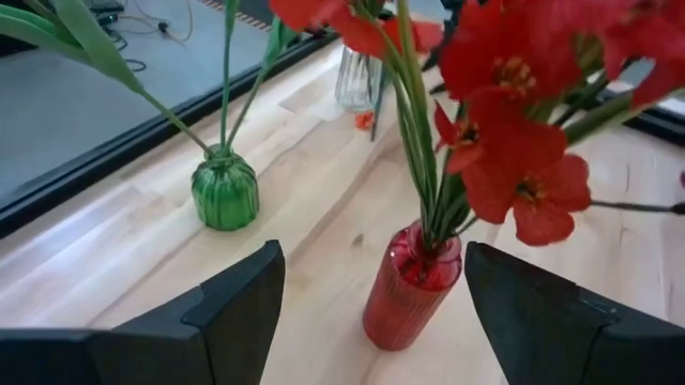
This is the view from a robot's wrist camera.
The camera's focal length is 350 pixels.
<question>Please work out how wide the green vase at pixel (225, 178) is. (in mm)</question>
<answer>62mm.</answer>
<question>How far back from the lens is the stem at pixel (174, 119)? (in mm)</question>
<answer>274mm.</answer>
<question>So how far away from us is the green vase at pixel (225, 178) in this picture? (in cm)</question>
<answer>33.2cm.</answer>
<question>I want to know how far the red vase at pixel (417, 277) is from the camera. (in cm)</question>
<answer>22.3cm.</answer>
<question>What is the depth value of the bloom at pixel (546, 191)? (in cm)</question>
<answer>10.1cm.</answer>
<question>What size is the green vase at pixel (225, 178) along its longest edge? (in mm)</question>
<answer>87mm.</answer>
